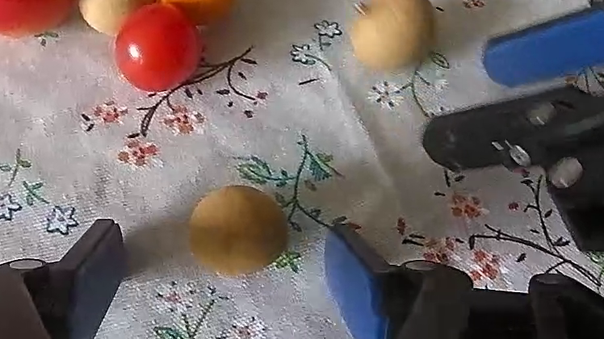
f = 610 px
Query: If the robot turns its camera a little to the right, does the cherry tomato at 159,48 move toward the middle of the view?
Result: no
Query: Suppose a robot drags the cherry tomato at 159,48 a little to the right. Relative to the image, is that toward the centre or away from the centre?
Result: toward the centre
